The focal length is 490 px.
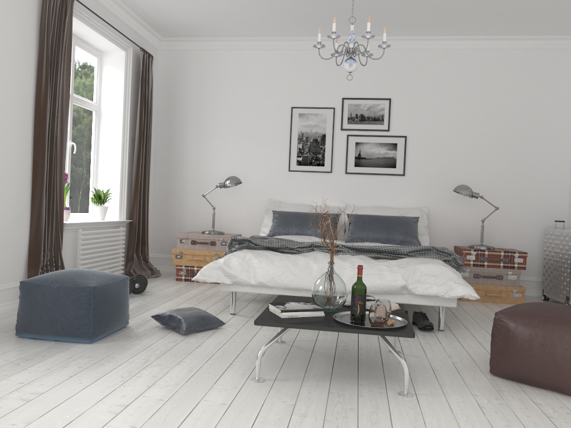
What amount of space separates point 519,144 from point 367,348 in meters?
3.80

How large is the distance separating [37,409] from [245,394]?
91 cm

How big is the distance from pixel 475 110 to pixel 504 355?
154 inches

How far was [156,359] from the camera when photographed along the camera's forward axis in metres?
2.84

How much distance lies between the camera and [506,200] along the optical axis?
19.2 feet

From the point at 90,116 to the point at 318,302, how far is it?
399cm

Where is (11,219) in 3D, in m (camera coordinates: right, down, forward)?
(-2.15, 0.04, 3.89)

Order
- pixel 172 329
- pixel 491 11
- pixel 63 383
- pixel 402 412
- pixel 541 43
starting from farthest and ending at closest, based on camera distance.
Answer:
pixel 541 43, pixel 491 11, pixel 172 329, pixel 63 383, pixel 402 412

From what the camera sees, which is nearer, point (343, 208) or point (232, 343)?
point (232, 343)

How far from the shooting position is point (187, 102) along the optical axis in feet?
21.1

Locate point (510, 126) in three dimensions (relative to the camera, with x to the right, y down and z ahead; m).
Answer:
(2.66, -1.04, 5.85)

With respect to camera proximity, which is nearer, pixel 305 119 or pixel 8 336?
pixel 8 336

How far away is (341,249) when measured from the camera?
428cm

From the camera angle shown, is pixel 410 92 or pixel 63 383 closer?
pixel 63 383

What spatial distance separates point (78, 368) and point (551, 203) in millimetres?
5350

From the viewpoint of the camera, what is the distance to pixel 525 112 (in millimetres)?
5823

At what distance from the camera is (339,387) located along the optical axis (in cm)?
254

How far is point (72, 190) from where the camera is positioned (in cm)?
531

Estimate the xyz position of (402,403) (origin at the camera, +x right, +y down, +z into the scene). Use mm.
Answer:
(558, 904, 2360)

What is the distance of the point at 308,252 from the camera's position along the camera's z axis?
14.2ft

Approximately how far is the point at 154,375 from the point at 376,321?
3.89ft

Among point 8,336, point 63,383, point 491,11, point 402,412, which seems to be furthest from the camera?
point 491,11

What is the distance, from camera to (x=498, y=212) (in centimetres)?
587
